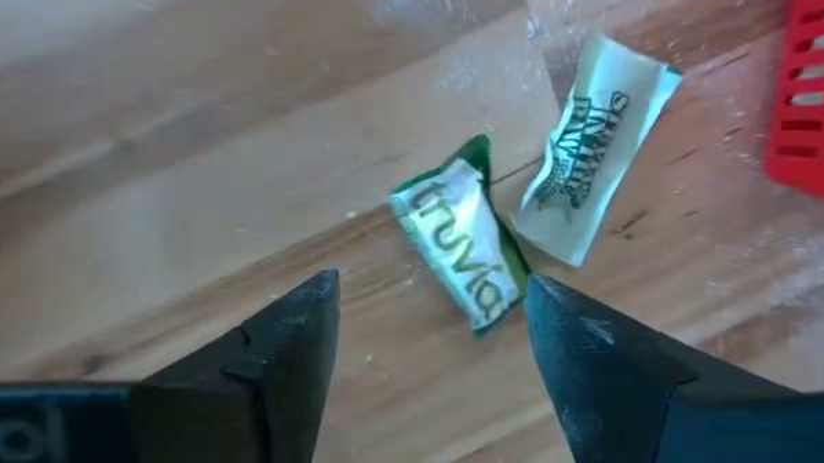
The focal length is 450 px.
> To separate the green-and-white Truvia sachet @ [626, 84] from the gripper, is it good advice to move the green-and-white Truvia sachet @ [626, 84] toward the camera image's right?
Yes
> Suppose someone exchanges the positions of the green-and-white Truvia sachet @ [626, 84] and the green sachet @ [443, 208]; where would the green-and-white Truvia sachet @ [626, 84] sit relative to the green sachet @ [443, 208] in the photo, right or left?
Left
